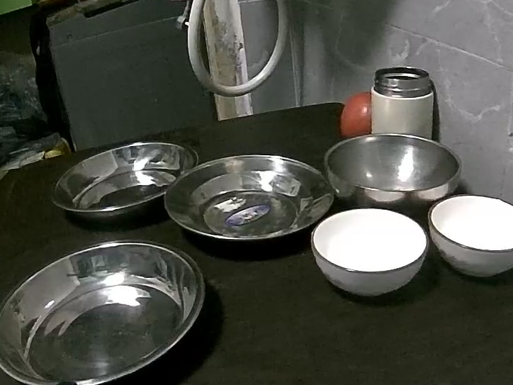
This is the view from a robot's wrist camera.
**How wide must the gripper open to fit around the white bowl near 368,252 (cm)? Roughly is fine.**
The width across the white bowl near 368,252 works out to 8 cm.

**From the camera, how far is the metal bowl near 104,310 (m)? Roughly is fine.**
The metal bowl near 104,310 lies at roughly 0.39 m from the camera.

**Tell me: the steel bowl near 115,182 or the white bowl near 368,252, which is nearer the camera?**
Between the white bowl near 368,252 and the steel bowl near 115,182, the nearer to the camera turns out to be the white bowl.

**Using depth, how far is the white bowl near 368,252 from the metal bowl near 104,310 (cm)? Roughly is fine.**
The Euclidean distance from the white bowl near 368,252 to the metal bowl near 104,310 measures 21 cm.

